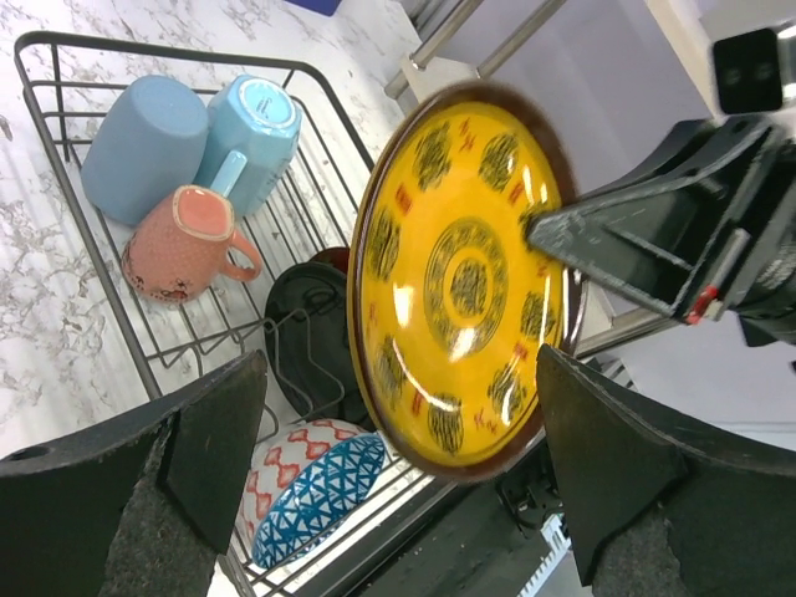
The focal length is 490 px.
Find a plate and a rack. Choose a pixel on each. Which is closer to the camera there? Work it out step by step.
Plate: pixel (454, 304), depth ≈ 19.0 cm
Rack: pixel (180, 342), depth ≈ 40.4 cm
Comparison: 19.0 < 40.4
Answer: plate
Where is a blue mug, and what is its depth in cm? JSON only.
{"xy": [147, 148], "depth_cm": 33.3}
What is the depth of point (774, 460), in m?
0.064
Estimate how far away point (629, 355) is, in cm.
82.5
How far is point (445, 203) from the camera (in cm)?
18.2
